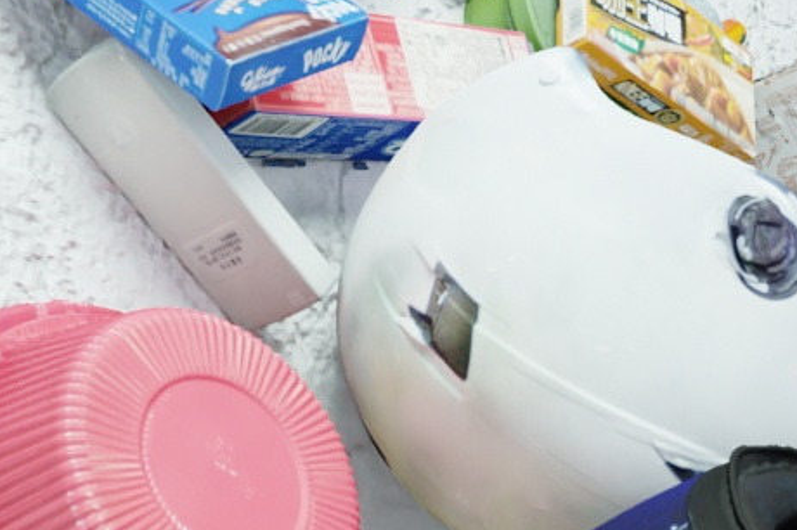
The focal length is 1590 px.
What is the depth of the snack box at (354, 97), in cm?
76.1
